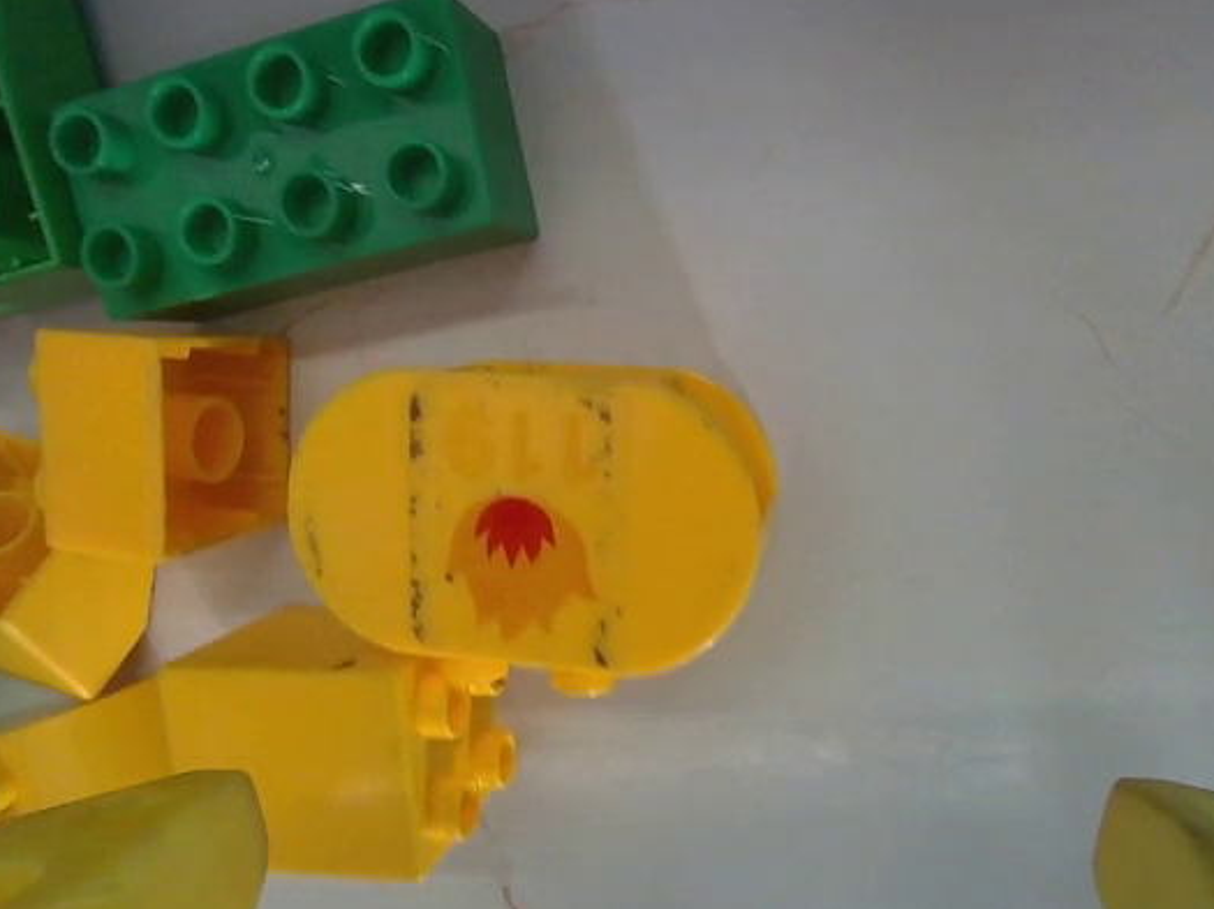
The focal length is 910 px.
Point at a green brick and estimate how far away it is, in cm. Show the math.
Pixel: (343, 149)
Edges: (80, 211), (509, 106)
Apparent size = sqrt((509 - 80)**2 + (211 - 106)**2) = 442 px
Physical size ~ 6.5 cm
Depth = focal length * physical size / apparent size = 910 * 6.5 / 442 = 13.4 cm
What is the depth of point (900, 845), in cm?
14.6
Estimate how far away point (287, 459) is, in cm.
15.3
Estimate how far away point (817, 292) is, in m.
0.134
